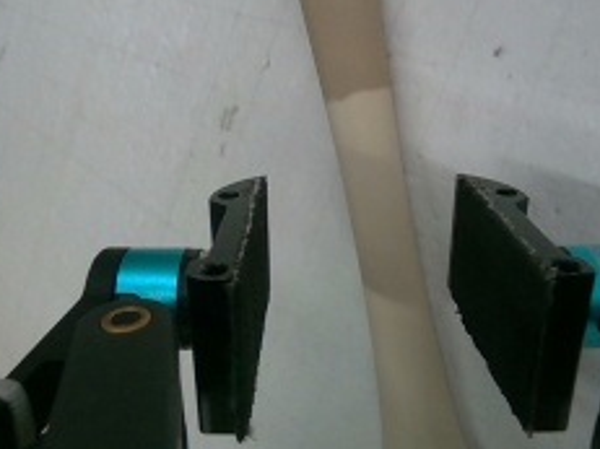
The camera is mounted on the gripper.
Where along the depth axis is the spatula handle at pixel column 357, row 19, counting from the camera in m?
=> The spatula handle at pixel column 357, row 19 sits about 0.132 metres away.
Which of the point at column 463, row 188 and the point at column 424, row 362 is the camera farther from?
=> I think the point at column 424, row 362.
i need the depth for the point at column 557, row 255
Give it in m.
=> 0.071 metres or so.
